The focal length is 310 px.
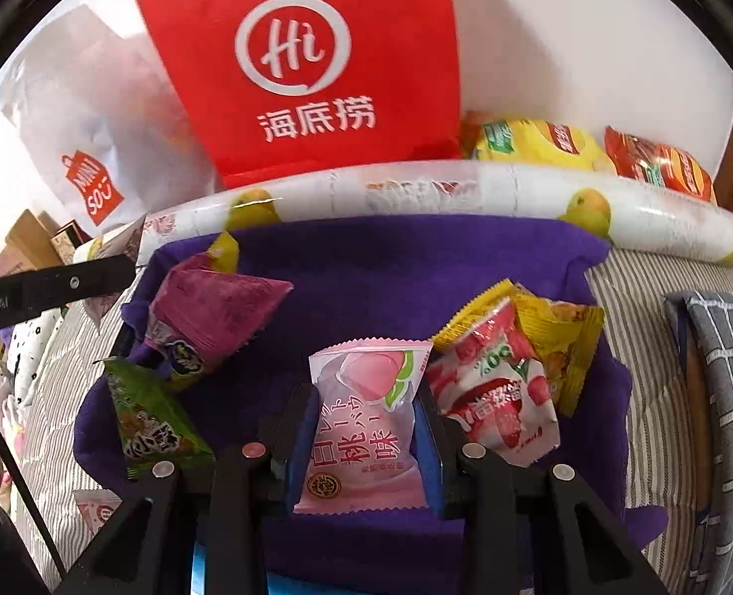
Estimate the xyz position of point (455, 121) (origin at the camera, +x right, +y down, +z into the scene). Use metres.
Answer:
(0.066, -0.133, 0.196)

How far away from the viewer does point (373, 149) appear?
222 mm

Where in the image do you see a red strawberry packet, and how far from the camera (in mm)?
(497, 399), 116 mm

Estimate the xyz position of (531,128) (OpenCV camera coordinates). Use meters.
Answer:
(0.153, -0.160, 0.223)

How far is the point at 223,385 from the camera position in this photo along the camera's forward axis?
178 mm

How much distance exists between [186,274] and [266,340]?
0.07 m

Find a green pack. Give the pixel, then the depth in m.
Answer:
[147, 419], 0.129 m

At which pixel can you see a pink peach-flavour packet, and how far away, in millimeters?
(366, 434), 96 millimeters

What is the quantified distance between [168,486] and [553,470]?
0.10m

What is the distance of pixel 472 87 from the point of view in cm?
25.6

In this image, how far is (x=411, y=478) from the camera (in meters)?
0.09

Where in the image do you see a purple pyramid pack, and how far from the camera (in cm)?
(209, 310), 15.1 cm

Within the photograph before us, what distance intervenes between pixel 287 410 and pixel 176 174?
28.4 cm

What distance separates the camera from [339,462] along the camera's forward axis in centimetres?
9.4

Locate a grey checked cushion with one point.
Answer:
(720, 374)

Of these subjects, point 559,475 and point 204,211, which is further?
point 204,211

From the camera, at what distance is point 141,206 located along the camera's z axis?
0.25 m

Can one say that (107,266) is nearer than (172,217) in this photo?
Yes

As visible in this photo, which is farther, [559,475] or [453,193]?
[453,193]

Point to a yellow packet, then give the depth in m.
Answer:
(557, 334), 0.108 m

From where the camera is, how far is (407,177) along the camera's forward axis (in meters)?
0.19

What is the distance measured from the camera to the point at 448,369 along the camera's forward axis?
0.459 feet
